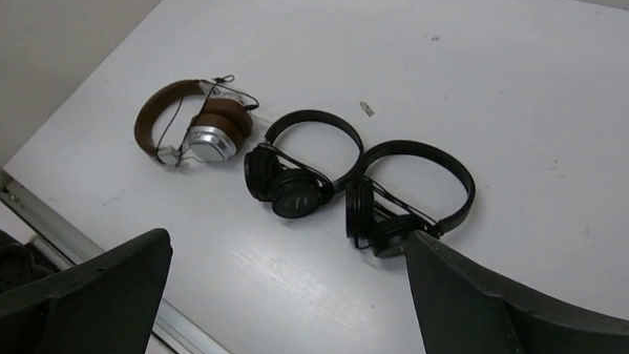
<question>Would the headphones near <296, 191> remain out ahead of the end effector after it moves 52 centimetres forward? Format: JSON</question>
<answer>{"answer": false}</answer>
